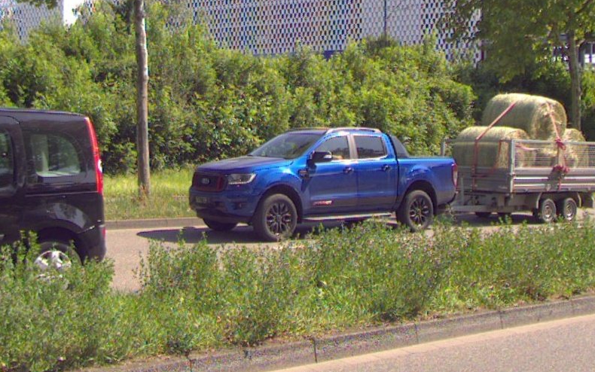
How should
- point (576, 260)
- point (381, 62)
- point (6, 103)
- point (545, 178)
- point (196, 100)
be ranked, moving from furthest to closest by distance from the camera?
point (381, 62) → point (196, 100) → point (6, 103) → point (545, 178) → point (576, 260)

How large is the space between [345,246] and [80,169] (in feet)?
9.77

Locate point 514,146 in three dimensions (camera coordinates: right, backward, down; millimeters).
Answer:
(4480, -16350, -824)

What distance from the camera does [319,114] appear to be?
32572 mm

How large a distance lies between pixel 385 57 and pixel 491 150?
88.5 feet

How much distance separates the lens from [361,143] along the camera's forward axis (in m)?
13.8

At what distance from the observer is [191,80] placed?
32.6 meters

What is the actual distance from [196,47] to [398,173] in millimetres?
22317

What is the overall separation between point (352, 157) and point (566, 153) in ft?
20.9

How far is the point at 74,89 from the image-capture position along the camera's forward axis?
2485cm

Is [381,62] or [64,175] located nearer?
[64,175]

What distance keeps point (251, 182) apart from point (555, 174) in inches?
301

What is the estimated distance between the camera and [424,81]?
138ft

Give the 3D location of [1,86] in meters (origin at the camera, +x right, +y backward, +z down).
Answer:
(-11.35, -27.06, -3.62)

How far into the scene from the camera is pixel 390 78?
38.3 m

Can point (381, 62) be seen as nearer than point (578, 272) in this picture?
No

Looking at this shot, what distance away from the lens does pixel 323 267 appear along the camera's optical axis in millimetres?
6986

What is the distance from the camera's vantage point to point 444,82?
135 feet

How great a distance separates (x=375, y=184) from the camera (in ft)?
43.8

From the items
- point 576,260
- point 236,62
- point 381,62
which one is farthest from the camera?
point 381,62

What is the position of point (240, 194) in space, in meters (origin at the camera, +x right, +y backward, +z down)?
(-0.99, -12.51, 0.13)

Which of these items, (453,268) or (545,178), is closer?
(453,268)

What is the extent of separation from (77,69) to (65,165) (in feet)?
69.6
